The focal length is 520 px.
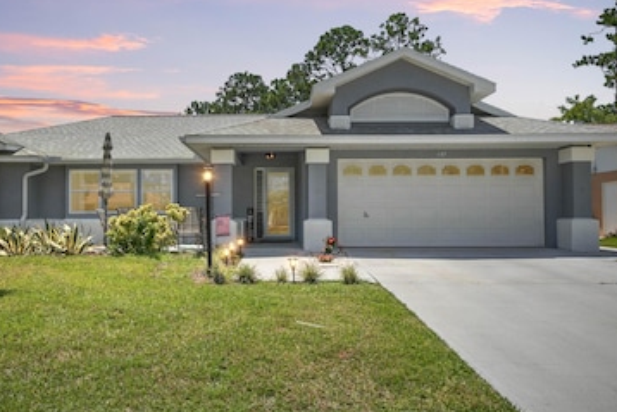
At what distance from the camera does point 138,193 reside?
18.8m

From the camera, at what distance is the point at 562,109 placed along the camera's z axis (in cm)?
4384

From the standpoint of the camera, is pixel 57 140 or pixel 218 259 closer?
pixel 218 259

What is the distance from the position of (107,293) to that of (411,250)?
384 inches

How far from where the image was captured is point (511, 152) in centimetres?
1676

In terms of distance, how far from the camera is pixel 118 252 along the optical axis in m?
13.2

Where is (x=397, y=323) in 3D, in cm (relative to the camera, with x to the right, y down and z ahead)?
(109, 149, 676)

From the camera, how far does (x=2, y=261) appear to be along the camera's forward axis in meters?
11.4

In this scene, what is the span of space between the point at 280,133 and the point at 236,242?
3371mm

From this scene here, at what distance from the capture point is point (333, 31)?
4191cm

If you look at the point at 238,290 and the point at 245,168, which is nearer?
the point at 238,290

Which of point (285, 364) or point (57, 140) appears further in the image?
point (57, 140)

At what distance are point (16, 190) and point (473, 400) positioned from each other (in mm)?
18303

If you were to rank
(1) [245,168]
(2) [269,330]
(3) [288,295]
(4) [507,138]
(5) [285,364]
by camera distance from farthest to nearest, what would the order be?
(1) [245,168], (4) [507,138], (3) [288,295], (2) [269,330], (5) [285,364]

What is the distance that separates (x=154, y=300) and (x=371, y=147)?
9482 mm

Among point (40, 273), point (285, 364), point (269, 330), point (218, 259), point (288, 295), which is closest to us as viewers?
point (285, 364)

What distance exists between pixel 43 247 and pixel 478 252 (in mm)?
11913

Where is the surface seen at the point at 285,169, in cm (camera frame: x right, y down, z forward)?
(-89, -128, 1847)

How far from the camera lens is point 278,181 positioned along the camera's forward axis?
18543mm

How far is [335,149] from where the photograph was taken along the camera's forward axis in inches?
620

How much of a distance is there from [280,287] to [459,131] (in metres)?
9.34

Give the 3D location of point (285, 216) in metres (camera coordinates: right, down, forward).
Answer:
(-0.90, 0.37, 18.72)

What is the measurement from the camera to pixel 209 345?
5.50 meters
